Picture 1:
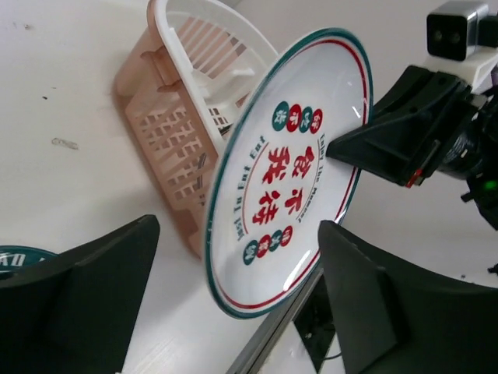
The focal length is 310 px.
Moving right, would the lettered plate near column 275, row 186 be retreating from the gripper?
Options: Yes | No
Yes
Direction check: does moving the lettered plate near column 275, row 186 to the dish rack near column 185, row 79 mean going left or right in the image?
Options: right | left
left
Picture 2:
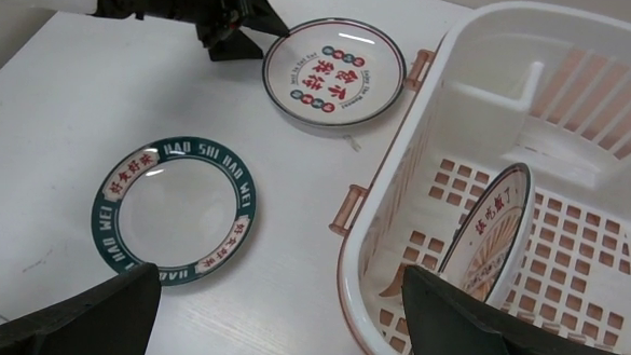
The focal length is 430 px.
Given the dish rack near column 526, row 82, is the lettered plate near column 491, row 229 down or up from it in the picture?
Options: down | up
down
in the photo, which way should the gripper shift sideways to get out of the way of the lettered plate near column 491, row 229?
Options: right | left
left
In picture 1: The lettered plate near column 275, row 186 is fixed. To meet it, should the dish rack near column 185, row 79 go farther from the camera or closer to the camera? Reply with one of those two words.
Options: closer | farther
closer
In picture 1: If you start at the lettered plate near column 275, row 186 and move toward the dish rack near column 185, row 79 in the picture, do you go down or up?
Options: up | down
up
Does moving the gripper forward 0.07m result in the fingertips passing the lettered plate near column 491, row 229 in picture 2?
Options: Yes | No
No
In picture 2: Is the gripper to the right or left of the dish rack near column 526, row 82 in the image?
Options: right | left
left
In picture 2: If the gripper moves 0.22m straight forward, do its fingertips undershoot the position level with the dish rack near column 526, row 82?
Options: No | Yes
Yes
